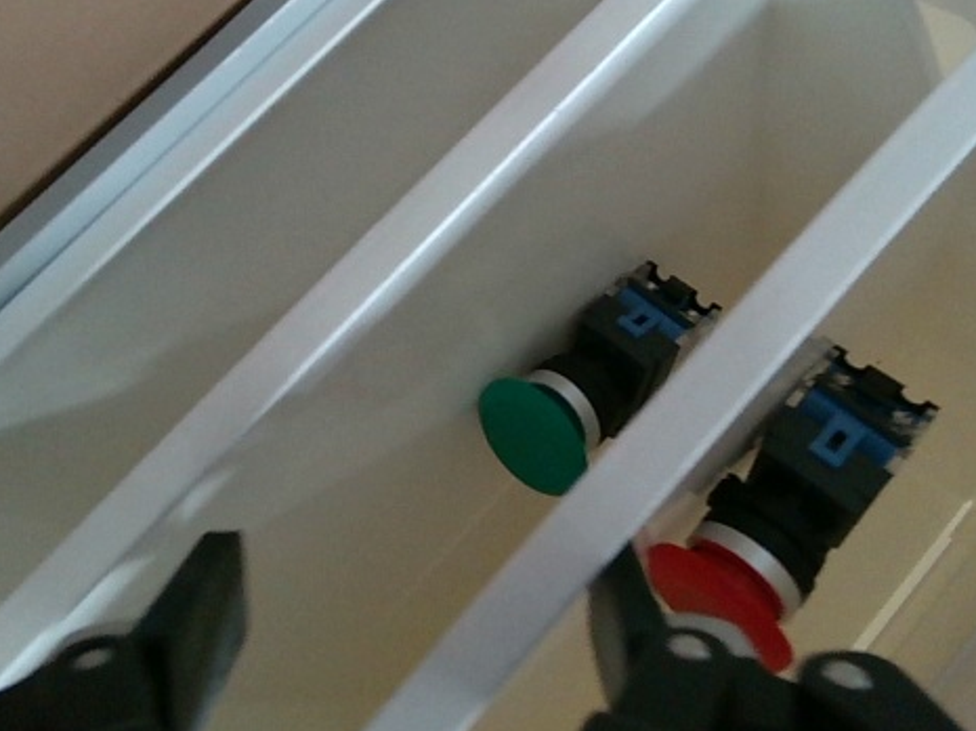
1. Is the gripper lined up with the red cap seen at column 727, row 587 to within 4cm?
No
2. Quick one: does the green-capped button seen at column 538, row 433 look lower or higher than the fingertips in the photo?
Higher
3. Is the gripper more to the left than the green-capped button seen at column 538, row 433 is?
Yes
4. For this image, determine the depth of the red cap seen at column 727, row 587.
19.7cm
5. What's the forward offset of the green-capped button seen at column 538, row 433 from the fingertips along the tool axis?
6.2cm
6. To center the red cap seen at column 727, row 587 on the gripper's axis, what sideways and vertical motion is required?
Right: 7.4cm, then down: 2.1cm
